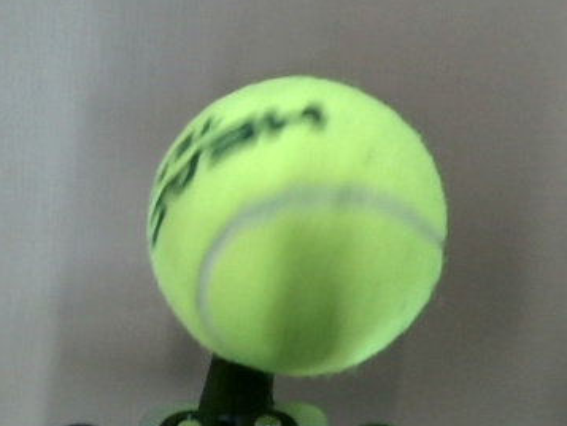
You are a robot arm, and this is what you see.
the ball at pixel (296, 231) aperture needed	6 cm.
